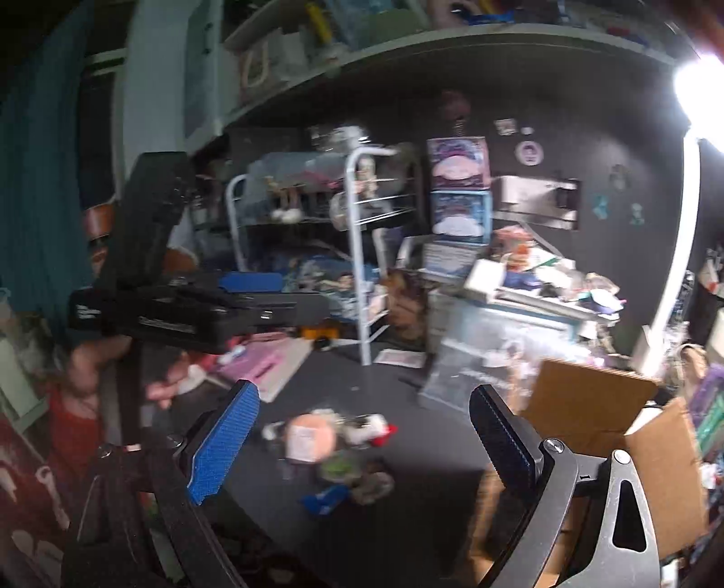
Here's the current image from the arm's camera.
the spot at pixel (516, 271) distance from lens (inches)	15.4
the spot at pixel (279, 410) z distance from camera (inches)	16.1
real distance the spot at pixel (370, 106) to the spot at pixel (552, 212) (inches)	18.1
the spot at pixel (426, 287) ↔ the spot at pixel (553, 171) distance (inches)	13.6
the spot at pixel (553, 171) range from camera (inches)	15.1
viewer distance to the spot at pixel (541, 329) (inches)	13.6
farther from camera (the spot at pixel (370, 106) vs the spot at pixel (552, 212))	spot at pixel (370, 106)
